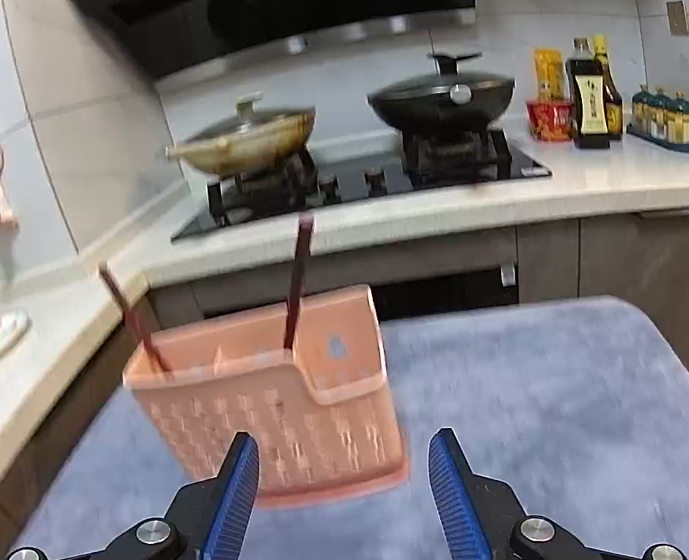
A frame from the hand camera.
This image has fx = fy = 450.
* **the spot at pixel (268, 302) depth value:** 82.6 cm
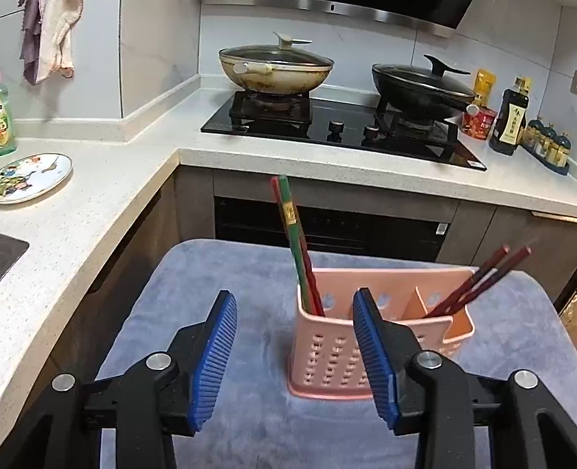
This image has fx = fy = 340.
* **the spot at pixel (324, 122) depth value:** 89.9 cm
